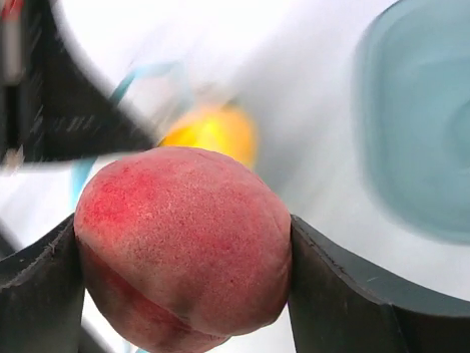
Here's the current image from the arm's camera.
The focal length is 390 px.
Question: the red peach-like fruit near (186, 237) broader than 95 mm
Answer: no

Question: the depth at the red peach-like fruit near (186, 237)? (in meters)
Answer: 0.106 m

